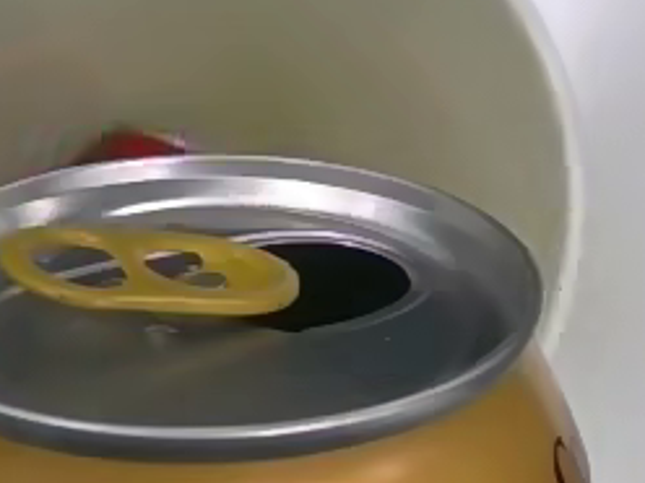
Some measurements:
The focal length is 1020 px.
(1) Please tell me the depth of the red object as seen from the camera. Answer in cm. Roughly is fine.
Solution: Roughly 45 cm.
